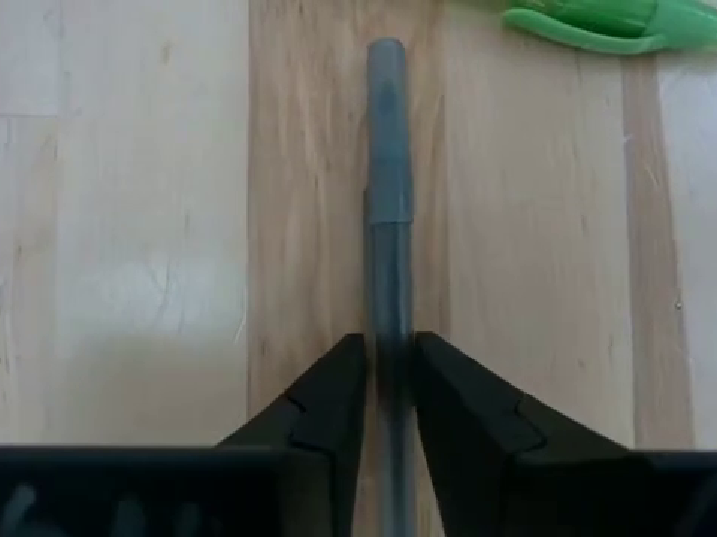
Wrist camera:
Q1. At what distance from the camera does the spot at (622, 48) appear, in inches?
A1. About 4.1 inches.

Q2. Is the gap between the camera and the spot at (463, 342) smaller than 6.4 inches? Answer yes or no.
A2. Yes.

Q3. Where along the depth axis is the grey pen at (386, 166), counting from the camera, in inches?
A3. That's 3.8 inches.

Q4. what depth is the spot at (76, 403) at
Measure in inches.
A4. Its depth is about 3.9 inches.

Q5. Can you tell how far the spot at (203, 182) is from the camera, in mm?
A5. It's roughly 102 millimetres from the lens.

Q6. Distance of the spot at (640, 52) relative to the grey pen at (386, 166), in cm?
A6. Somewhere around 6.2 centimetres.

